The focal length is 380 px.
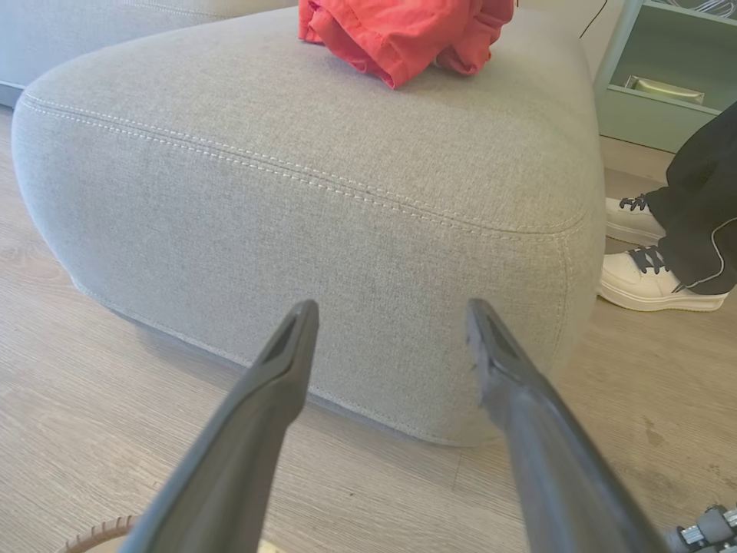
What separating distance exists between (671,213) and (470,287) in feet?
2.18

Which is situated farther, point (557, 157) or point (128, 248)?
point (128, 248)

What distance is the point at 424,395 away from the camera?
0.30 metres

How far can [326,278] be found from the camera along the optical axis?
0.889 ft

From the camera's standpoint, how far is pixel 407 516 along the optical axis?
1.333 ft

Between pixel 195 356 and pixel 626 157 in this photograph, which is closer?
pixel 195 356

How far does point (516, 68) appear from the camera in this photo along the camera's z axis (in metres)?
0.38

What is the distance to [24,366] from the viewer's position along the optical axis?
1.688 ft

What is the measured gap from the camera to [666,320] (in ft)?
2.12

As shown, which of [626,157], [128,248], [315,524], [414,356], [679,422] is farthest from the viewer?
[626,157]

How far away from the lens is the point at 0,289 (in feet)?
1.98

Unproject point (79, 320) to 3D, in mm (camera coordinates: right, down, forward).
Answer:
(-420, 64, 575)

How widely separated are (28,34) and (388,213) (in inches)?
41.05

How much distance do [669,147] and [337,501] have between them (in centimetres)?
155.2

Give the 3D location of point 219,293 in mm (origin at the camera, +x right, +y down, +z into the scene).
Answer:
(-126, 14, 331)

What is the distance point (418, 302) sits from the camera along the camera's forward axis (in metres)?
0.25

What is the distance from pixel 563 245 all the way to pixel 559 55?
0.39 meters

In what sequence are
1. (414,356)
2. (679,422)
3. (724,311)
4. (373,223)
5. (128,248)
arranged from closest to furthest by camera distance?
(373,223) < (414,356) < (128,248) < (679,422) < (724,311)

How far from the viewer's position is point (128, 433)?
0.46m

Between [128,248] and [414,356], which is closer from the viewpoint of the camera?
[414,356]

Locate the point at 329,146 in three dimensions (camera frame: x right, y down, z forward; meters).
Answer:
(-0.026, -0.089, 0.258)

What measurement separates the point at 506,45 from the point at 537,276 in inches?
14.56

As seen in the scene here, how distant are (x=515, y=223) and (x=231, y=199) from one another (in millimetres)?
196
